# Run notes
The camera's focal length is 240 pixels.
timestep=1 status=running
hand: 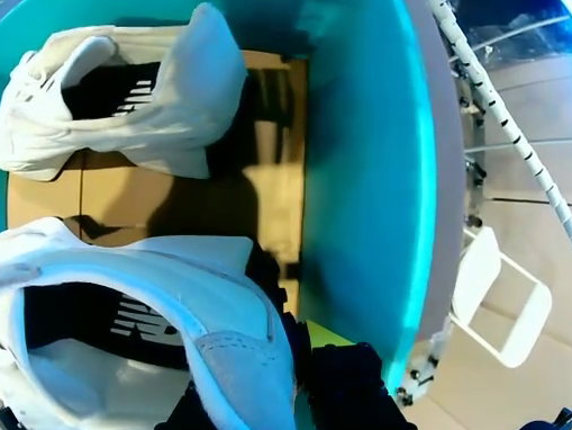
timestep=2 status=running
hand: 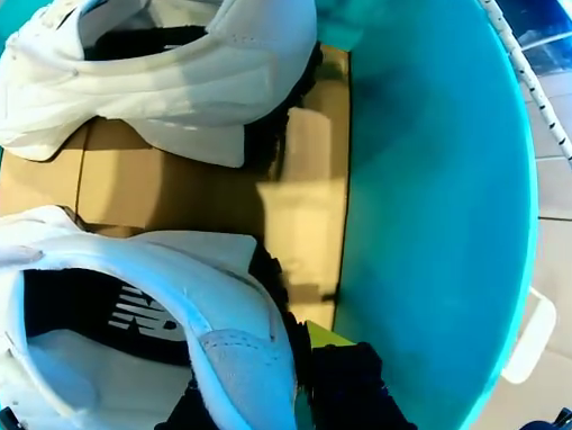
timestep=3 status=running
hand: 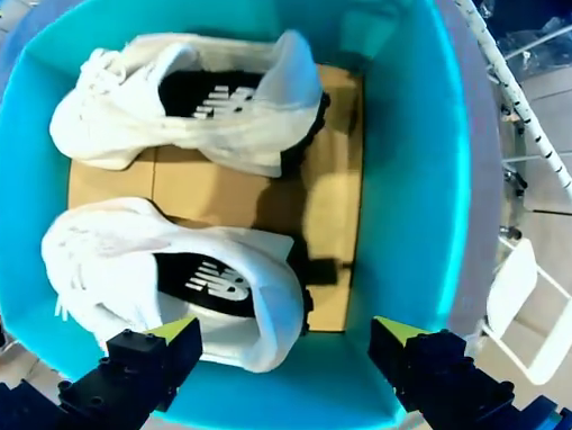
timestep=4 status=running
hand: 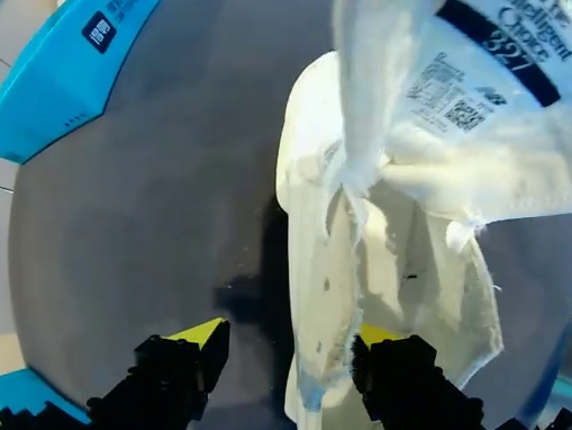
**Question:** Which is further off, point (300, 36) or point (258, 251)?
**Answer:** Point (300, 36).

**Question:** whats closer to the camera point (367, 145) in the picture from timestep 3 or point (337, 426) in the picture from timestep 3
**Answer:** Point (337, 426) in the picture from timestep 3.

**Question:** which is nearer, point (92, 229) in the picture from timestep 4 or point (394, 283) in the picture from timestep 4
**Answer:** Point (394, 283) in the picture from timestep 4.

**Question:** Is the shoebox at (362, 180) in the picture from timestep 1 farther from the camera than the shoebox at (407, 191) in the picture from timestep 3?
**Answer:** Nope.

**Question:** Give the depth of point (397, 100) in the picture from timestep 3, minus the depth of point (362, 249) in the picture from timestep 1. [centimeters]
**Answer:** 3.8 centimeters.

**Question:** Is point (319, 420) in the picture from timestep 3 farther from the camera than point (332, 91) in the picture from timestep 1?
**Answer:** Nope.

